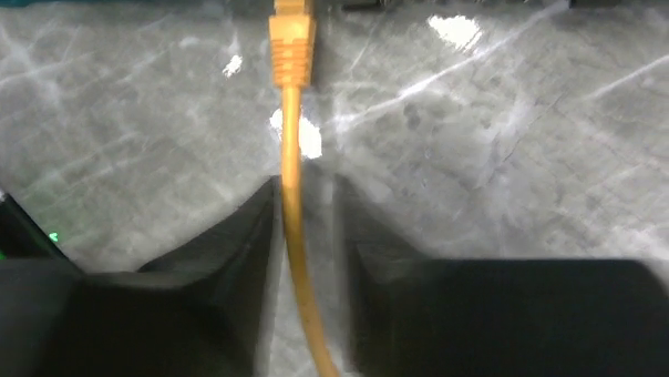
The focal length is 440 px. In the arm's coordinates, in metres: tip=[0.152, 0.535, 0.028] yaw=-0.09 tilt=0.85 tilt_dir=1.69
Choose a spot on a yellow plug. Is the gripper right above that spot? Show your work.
Yellow plug: pixel (294, 24)
Spot straight below the gripper: (307, 187)
Gap right in the image ≈ -0.001 m
Gap up in the image ≈ 0.053 m
Image right, in the arm's axes = (cos(yaw), sin(yaw)) = (cos(-0.09), sin(-0.09)) = (0.996, -0.090)
Image up, in the arm's axes = (-sin(yaw), cos(yaw)) = (0.090, 0.996)
Move = gap right * image right + gap up * image up = -0.001 * (0.996, -0.090) + 0.053 * (0.090, 0.996) = (0.004, 0.053) m
New position = tip + move = (0.152, 0.535) + (0.004, 0.053) = (0.156, 0.588) m
Distance to move = sqrt(0.004^2 + 0.053^2) = 0.053 m
Lined up (within 0.02 m)? 0.053 >= 0.02, so no
